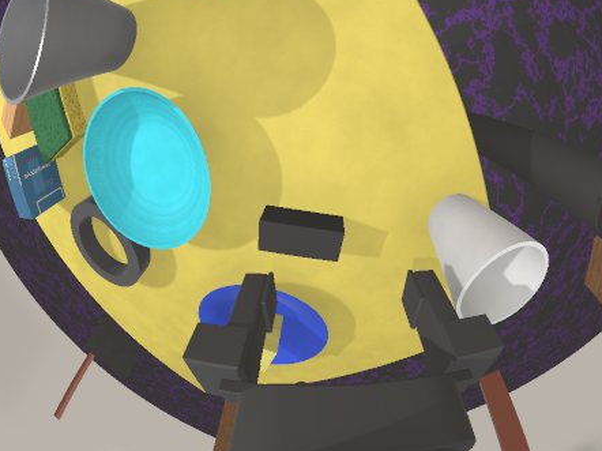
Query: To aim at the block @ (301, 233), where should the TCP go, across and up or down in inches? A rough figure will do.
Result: Left: 1 inch, up: 0 inches.
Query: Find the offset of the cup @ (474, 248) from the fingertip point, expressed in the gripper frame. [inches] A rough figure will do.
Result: Right: 3 inches, up: 1 inch, back: 0 inches.
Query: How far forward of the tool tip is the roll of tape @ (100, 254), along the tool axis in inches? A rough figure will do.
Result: 3 inches.
